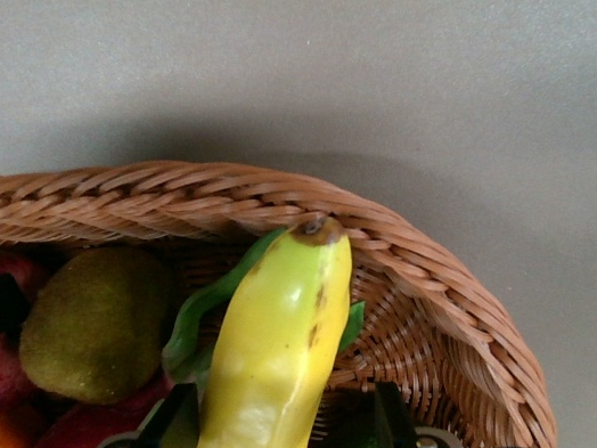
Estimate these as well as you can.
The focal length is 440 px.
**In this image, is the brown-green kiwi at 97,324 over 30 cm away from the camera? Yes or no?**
no

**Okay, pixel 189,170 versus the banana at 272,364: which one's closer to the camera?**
the banana at 272,364

